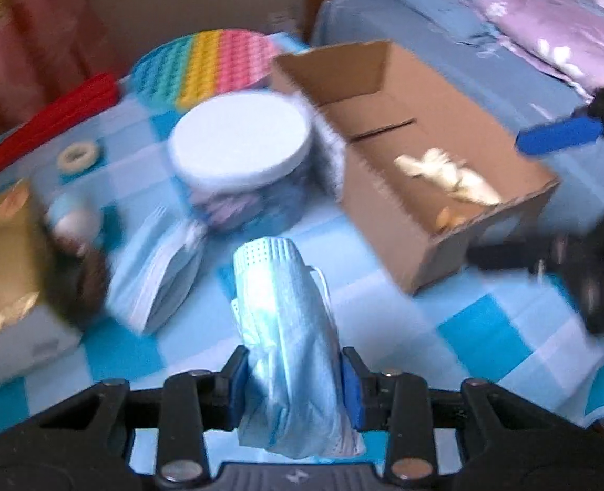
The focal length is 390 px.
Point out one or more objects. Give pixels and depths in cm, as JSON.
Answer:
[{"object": "light blue face mask", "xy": [286, 330], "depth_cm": 13.1}, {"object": "open cardboard box", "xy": [412, 157], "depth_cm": 34.6}]

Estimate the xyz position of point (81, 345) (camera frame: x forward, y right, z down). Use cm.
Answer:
(24.1, -15.7, 7.0)

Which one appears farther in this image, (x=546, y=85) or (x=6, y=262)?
(x=546, y=85)

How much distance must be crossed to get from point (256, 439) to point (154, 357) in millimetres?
142

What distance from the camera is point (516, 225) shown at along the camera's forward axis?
257 millimetres

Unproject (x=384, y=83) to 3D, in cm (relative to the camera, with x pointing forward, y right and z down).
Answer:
(39.9, 9.0, -17.8)

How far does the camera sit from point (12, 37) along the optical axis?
1.247 ft

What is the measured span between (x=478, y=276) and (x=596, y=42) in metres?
0.82

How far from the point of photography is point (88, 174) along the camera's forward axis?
1.140 ft

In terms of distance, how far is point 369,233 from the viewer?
269 mm

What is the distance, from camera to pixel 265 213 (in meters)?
0.28

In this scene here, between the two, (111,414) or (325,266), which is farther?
(325,266)

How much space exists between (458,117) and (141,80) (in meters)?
0.37

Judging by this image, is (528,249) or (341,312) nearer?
(528,249)

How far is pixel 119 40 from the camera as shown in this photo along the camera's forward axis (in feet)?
3.16

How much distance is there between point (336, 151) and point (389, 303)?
110mm

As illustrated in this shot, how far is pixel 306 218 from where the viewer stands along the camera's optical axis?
1.008 ft

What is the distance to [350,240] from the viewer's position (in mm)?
293
